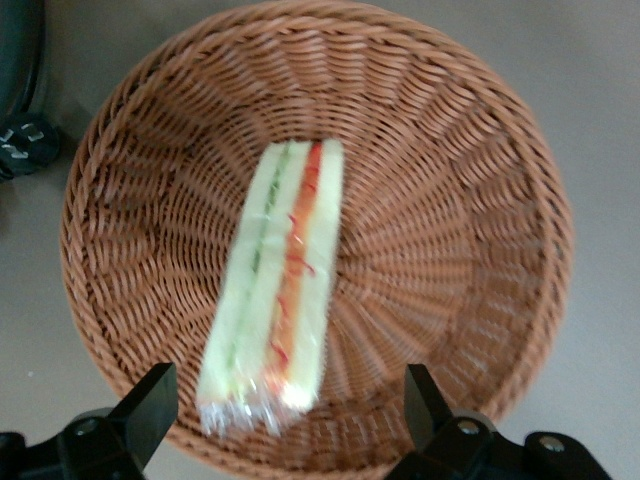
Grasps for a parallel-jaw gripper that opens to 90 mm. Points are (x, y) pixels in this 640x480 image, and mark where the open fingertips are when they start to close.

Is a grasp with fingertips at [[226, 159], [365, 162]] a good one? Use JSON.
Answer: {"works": false, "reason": "slips"}

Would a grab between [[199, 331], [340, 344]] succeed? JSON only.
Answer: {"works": true}

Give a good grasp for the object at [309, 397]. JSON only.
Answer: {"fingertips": [[188, 316], [356, 331]]}

